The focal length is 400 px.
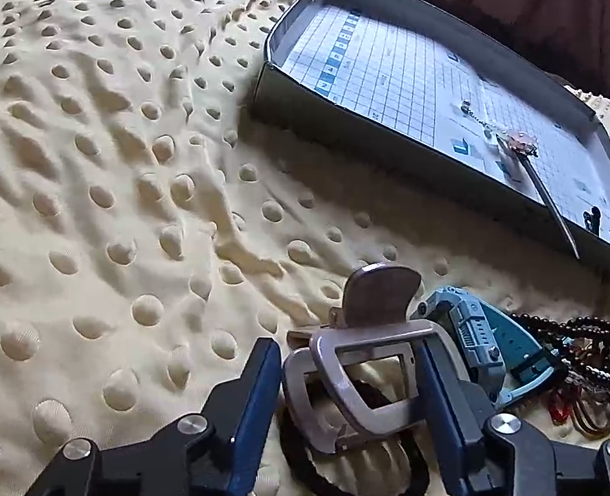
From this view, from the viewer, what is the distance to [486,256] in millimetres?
212

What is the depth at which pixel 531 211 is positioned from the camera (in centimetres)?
21.2

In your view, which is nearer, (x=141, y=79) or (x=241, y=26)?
(x=141, y=79)

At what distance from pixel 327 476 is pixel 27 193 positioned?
126mm

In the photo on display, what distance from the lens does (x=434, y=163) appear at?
0.201 m

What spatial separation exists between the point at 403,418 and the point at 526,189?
0.238 metres

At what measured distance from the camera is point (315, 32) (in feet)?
0.933

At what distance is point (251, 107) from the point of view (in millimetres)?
209

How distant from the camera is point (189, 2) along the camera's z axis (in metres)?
0.216

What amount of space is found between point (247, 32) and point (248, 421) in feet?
0.840

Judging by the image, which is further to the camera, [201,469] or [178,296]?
[178,296]

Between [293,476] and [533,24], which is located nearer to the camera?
[293,476]

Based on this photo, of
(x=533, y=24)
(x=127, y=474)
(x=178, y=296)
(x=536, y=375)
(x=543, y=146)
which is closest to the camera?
(x=127, y=474)

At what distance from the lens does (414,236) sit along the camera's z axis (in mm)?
202

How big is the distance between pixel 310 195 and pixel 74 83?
0.121 metres

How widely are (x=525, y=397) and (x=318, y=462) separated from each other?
0.103 metres

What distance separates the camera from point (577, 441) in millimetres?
147

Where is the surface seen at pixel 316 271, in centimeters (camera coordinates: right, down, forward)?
(0.5, 1.0, 16.8)

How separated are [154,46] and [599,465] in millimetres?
235

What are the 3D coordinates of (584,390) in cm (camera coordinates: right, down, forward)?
(15.0, 7.8, 16.8)

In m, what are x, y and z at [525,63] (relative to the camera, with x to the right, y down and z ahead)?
(0.239, -0.207, 0.358)

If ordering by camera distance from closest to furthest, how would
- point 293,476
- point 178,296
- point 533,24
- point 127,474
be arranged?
1. point 127,474
2. point 293,476
3. point 178,296
4. point 533,24

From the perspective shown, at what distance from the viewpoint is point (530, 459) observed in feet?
0.194
